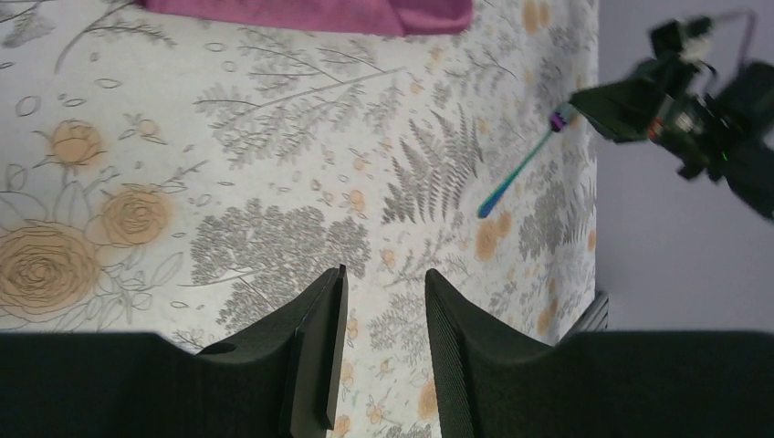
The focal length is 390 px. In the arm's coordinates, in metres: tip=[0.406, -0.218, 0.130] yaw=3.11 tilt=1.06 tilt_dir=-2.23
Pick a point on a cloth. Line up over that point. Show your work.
Cloth: at (232, 157)
Where the gripper would land: (242, 243)
Error right in the image: about -0.005 m
Error up in the image: about 0.049 m
Image right, in the arm's axes = (cos(yaw), sin(yaw)) = (cos(3.11), sin(3.11)) = (-1.000, 0.032)
Image up, in the arm's axes = (-sin(yaw), cos(yaw)) = (-0.032, -1.000)
Move = error right * image right + error up * image up = -0.005 * (-1.000, 0.032) + 0.049 * (-0.032, -1.000) = (0.003, -0.049) m
Target = tip + move = (0.406, -0.218) + (0.003, -0.049) = (0.409, -0.267) m
Length of the move = sqrt(0.003^2 + (-0.049)^2) = 0.049 m
Lined up before moving (within 0.02 m)? 0.049 >= 0.02, so no
